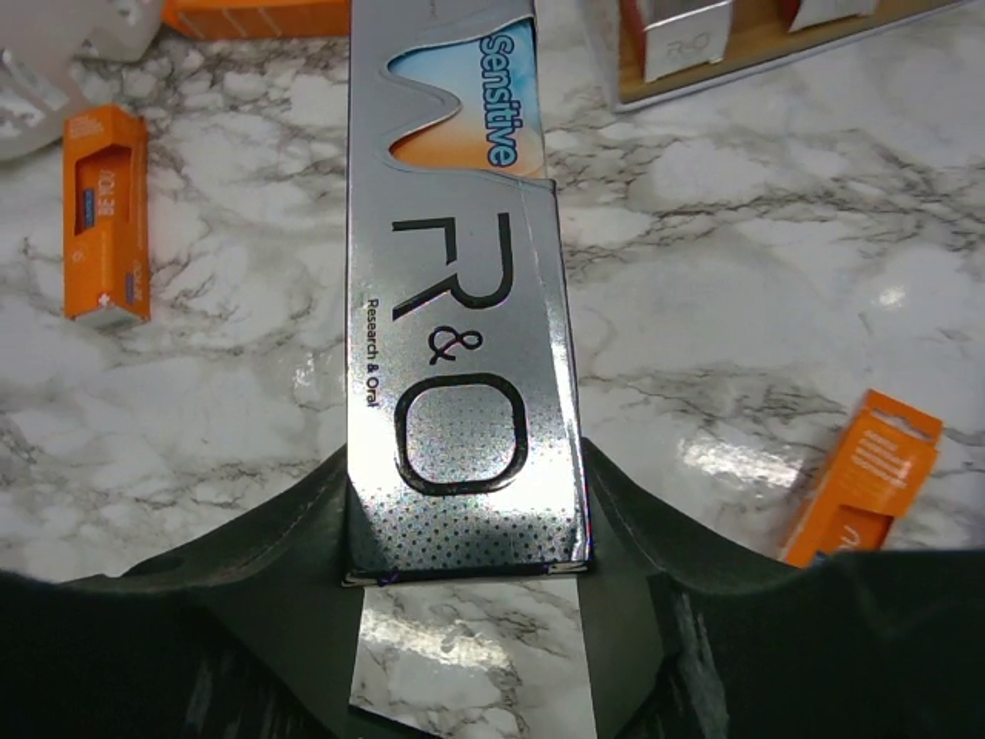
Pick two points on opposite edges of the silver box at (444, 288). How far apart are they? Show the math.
Physical size ≈ 4.7 cm
Edge pixels: (347, 292), (564, 284)
Apparent size = sqrt((564 - 347)^2 + (292 - 284)^2) = 217 px
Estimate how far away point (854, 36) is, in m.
0.353
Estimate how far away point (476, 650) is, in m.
0.310
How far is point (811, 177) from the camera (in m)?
0.339
